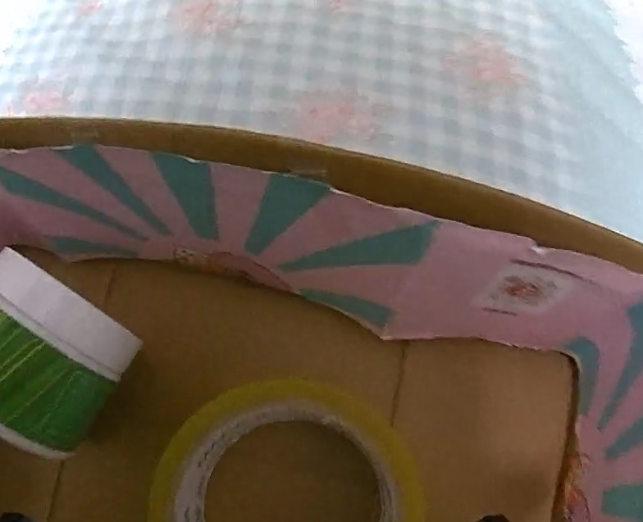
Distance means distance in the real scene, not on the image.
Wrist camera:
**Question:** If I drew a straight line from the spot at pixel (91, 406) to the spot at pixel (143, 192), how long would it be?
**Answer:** The actual distance between the spot at pixel (91, 406) and the spot at pixel (143, 192) is close to 75 mm.

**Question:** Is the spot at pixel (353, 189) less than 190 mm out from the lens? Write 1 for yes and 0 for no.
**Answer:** 1

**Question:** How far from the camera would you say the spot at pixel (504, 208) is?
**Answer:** From the lens, the spot at pixel (504, 208) is about 130 mm away.

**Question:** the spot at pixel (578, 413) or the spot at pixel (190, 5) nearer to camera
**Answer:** Between the spot at pixel (578, 413) and the spot at pixel (190, 5), the one closer to the camera is the spot at pixel (578, 413).

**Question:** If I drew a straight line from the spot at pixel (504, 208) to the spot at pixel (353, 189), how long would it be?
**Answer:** In the real scene, the spot at pixel (504, 208) and the spot at pixel (353, 189) are separated by 41 mm, point to point.

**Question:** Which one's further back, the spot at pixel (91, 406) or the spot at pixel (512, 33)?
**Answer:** Of the spot at pixel (91, 406) and the spot at pixel (512, 33), the one farther from the camera is the spot at pixel (512, 33).

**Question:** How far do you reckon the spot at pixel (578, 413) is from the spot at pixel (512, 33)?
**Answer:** As the crow flies, the spot at pixel (578, 413) to the spot at pixel (512, 33) is 230 mm.

